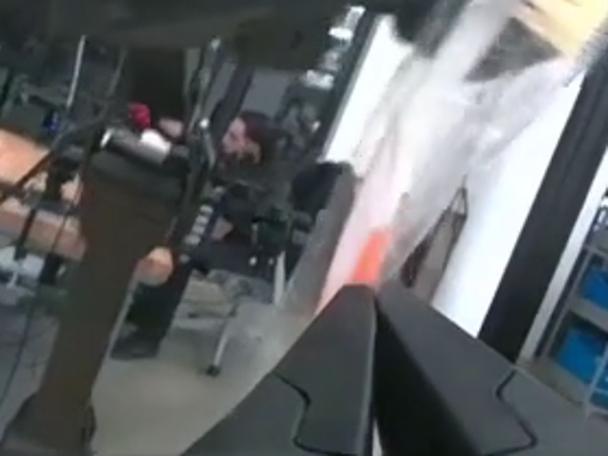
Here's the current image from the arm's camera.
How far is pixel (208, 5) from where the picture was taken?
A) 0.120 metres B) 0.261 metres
A) 0.120 metres
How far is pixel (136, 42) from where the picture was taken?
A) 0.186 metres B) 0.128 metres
B) 0.128 metres
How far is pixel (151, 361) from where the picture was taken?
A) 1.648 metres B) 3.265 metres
B) 3.265 metres
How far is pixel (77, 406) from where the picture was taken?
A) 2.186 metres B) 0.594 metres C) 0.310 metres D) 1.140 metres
B) 0.594 metres
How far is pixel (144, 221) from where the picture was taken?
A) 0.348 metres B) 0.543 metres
B) 0.543 metres
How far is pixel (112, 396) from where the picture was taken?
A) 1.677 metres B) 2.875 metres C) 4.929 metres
B) 2.875 metres
